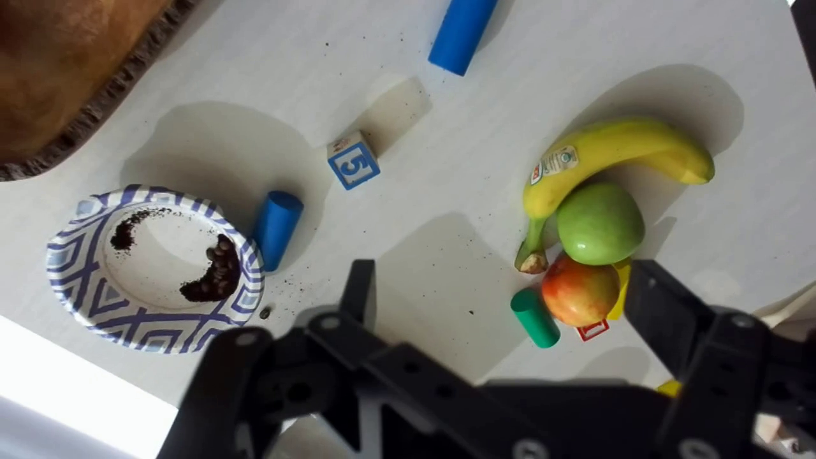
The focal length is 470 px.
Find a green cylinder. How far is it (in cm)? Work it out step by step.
Position in the image: (535, 317)
Edge pixels: (520, 289), (549, 347)
Span in pixels = √((549 − 520)² + (347 − 289)²) = 65 px
Actual span ≈ 6.6 cm
Depth = focal length × actual span ÷ span in pixels = 470 × 6.6 ÷ 65 = 47.7 cm
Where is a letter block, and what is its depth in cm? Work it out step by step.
Position in the image: (352, 162)
Edge pixels: (340, 139), (363, 182)
Span in pixels = √((363 − 340)² + (182 − 139)²) = 49 px
Actual span ≈ 3.8 cm
Depth = focal length × actual span ÷ span in pixels = 470 × 3.8 ÷ 49 = 36.4 cm
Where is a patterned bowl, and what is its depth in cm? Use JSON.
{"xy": [67, 271], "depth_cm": 34.6}
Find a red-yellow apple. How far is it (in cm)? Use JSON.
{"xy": [580, 291], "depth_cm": 40.1}
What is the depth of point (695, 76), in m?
0.390
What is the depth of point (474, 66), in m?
0.357
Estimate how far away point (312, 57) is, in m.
0.336
